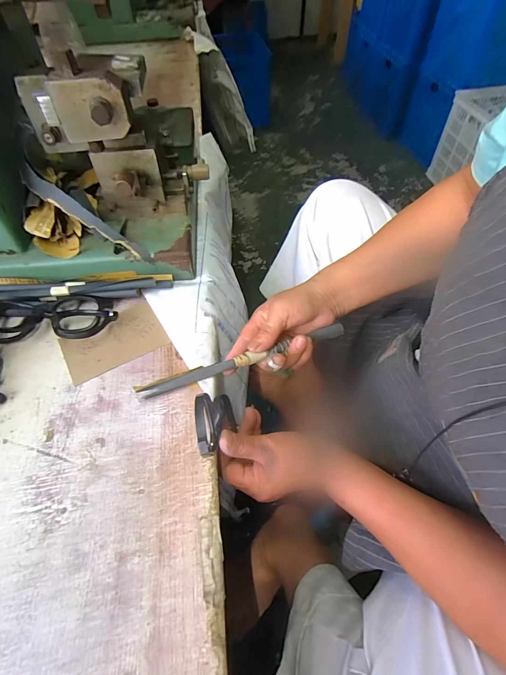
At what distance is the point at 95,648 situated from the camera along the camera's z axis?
7.70 inches

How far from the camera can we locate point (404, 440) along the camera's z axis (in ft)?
1.151

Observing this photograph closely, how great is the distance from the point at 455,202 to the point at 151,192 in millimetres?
327

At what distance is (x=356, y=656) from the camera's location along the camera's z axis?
0.242 m

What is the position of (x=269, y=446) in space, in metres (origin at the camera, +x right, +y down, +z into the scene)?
(0.015, 0.100, 0.294)

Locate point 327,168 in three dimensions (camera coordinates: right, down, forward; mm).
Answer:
(467, -1069, 2205)

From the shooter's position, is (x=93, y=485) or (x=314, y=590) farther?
(x=314, y=590)

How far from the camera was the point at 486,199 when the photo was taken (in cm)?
23.6

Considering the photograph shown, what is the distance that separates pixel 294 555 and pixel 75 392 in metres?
0.347

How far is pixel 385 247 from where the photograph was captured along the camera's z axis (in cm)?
35.0

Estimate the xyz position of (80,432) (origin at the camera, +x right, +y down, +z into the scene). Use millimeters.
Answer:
(-157, 86, 291)

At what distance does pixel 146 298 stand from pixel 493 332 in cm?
33.5

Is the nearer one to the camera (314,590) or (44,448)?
(44,448)

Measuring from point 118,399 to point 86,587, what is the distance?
0.150m

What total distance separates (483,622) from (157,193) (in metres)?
0.496

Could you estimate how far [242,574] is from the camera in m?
0.438

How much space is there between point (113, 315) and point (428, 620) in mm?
400

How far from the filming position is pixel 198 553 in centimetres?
23.0

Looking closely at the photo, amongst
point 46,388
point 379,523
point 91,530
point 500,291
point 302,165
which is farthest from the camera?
point 302,165

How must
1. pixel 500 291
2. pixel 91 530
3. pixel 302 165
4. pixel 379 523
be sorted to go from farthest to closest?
1. pixel 302 165
2. pixel 379 523
3. pixel 91 530
4. pixel 500 291

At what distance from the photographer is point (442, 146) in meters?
1.928

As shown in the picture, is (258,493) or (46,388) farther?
(46,388)

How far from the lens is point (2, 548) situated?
231mm
